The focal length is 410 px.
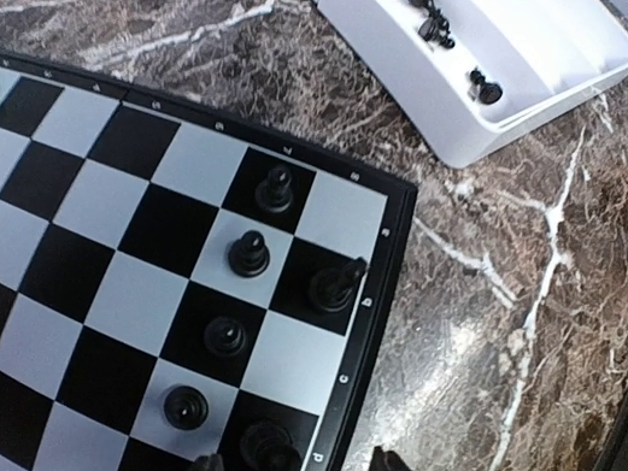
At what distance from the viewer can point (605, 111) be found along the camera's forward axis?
280 mm

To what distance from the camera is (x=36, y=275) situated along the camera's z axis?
5.35 inches

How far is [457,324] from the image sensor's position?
0.608ft

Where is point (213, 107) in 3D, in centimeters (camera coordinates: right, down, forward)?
(-4.5, -5.8, 17.8)

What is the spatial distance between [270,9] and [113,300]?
193 millimetres

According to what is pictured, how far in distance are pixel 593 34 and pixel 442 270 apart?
1.017ft

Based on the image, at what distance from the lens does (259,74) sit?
0.209 m

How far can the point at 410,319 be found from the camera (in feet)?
0.594

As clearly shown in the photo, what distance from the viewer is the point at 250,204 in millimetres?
165

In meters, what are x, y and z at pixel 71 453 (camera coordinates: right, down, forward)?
(-0.087, 0.079, 0.117)

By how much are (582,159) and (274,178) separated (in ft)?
0.752

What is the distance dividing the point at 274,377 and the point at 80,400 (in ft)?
0.240

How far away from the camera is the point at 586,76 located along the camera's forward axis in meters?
0.250

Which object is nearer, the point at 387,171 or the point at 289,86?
the point at 387,171

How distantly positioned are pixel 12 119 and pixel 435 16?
0.848ft

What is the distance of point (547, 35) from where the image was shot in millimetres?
262

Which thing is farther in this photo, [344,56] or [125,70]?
[344,56]

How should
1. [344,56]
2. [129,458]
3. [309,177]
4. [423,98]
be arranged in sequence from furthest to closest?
[344,56] → [423,98] → [309,177] → [129,458]

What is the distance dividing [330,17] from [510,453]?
262 millimetres

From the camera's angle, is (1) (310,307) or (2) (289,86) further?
(2) (289,86)

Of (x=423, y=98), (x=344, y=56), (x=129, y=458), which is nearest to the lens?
(x=129, y=458)

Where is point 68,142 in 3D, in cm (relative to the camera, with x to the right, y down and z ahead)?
(-10.7, -4.2, 15.7)

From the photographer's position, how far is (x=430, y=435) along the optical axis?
165 millimetres
